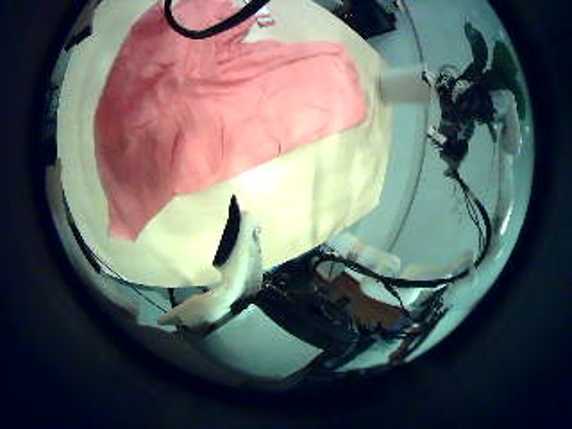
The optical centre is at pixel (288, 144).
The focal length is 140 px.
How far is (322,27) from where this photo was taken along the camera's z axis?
0.283 meters

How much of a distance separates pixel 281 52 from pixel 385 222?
4.829 feet

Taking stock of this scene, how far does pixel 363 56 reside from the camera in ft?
1.293

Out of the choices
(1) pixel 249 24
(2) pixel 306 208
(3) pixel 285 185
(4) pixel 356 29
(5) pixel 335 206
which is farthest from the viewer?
(4) pixel 356 29

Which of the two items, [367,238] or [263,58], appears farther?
[367,238]

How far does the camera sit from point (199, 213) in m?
0.196

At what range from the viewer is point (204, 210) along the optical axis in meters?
0.201

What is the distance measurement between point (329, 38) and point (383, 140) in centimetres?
48.7

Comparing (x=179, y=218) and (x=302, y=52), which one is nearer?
(x=179, y=218)

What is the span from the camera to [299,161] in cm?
29.8

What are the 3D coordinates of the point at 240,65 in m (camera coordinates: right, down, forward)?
(-0.073, -0.122, 0.182)

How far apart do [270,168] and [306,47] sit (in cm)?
25.7

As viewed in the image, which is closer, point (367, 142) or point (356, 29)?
point (367, 142)

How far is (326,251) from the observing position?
0.482 metres

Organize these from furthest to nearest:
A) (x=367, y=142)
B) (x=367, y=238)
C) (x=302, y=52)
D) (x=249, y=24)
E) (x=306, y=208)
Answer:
(x=367, y=238)
(x=367, y=142)
(x=306, y=208)
(x=302, y=52)
(x=249, y=24)

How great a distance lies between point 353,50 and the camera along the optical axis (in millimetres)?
358

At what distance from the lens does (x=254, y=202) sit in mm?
253

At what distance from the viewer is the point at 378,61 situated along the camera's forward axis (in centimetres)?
46.0

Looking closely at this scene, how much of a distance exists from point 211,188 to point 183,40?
0.784 ft

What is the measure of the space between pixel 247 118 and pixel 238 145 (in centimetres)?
4.3

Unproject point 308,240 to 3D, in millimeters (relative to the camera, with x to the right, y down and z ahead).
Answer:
(63, 297, 363)

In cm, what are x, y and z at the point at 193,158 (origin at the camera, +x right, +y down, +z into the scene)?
(-13.6, 1.9, 17.0)
